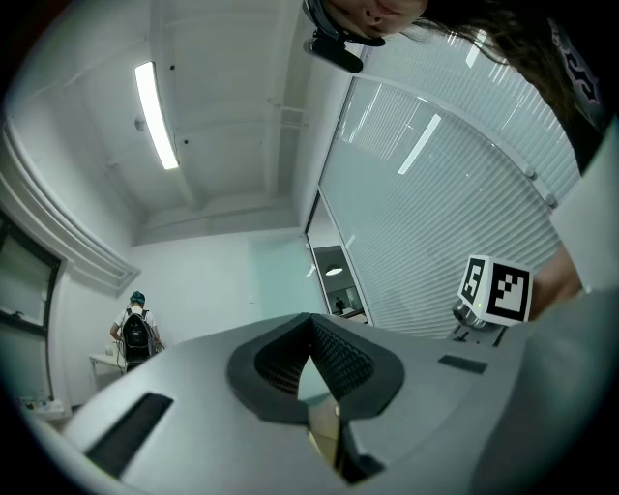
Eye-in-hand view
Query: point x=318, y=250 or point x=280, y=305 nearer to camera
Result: point x=280, y=305
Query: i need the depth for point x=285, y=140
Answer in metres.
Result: 2.01 metres
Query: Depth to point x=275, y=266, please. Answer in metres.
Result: 1.97 metres
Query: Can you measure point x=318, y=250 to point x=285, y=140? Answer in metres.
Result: 1.89 metres
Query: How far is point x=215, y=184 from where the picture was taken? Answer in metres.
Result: 2.26 metres
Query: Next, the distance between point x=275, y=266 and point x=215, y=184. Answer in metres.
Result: 1.88 metres
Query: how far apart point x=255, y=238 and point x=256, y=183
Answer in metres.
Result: 1.17 metres
